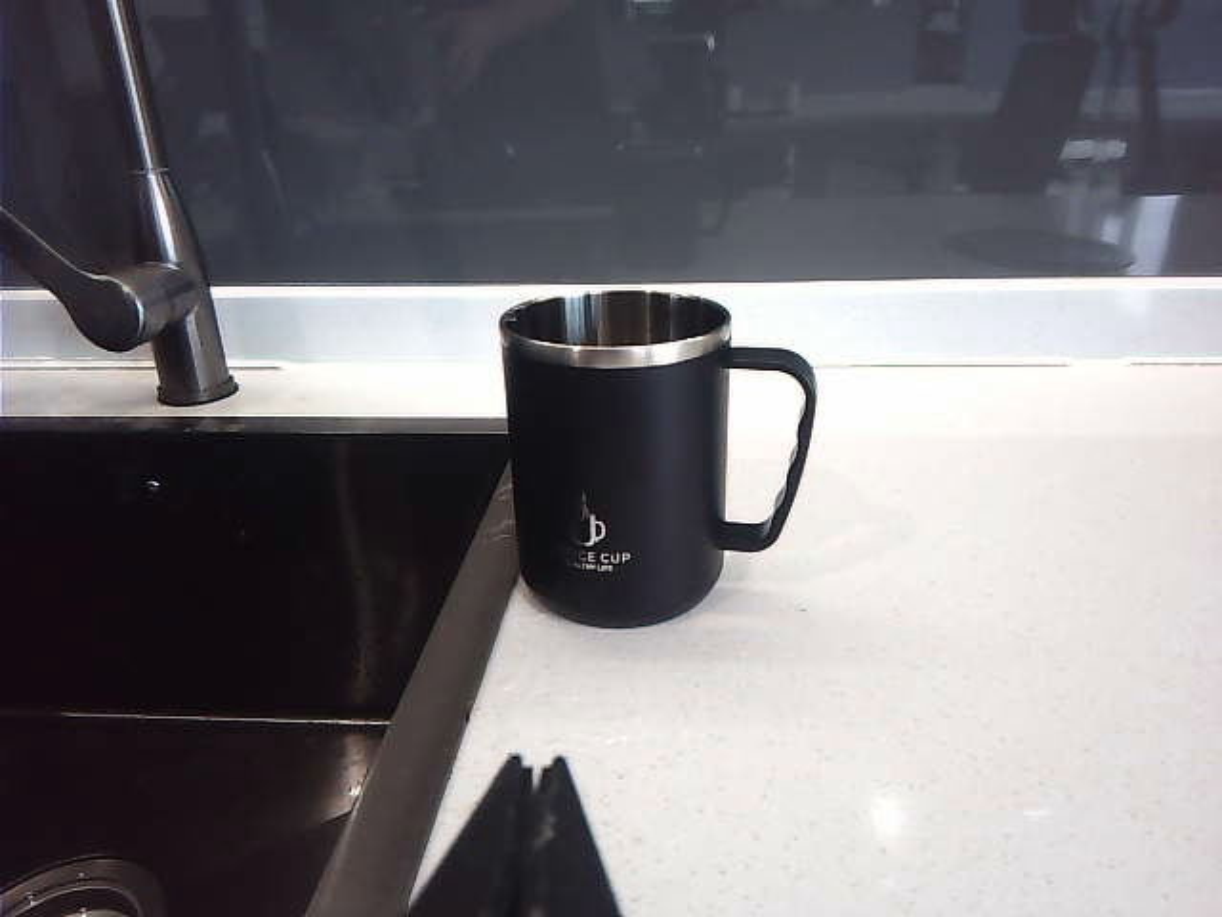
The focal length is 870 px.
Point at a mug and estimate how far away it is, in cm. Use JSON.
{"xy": [615, 461], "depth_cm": 29.2}
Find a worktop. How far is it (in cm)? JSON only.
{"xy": [917, 652], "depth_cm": 30.7}
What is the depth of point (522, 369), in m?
0.295
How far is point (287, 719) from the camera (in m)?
0.565
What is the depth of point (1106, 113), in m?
0.557
